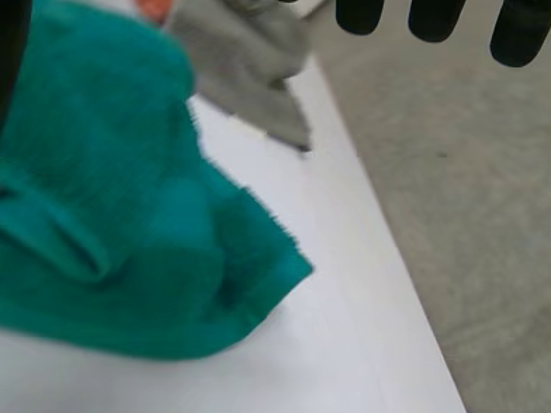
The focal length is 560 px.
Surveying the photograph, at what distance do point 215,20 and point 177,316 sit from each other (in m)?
0.314

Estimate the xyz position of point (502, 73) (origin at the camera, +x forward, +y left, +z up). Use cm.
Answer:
(66.6, -27.0, 15.8)

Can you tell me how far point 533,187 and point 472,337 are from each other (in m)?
0.175

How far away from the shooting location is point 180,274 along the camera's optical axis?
29.0cm

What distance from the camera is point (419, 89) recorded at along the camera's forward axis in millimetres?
739

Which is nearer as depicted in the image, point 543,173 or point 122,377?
point 122,377

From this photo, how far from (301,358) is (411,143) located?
1.356 ft

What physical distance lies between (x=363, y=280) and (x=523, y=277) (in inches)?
6.89

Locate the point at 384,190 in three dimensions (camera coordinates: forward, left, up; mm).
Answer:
(729, -142, 21)

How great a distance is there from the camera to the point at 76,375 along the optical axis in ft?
0.809

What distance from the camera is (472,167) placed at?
0.657 m

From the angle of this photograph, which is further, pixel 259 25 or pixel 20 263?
pixel 259 25

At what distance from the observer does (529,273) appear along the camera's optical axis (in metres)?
0.581

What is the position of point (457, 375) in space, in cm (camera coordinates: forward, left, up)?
(59.6, -19.6, -18.3)

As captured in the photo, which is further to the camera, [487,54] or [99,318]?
[487,54]

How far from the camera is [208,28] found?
1.643 ft

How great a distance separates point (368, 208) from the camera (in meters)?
0.690

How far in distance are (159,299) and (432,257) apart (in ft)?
1.461

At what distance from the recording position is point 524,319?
56.9 cm

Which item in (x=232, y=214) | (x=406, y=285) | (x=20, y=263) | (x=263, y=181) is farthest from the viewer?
(x=406, y=285)

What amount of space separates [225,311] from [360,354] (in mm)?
184

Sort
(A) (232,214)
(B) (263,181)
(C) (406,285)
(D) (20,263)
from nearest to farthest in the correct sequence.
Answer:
(D) (20,263) → (A) (232,214) → (B) (263,181) → (C) (406,285)

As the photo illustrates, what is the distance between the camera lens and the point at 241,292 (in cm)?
32.3
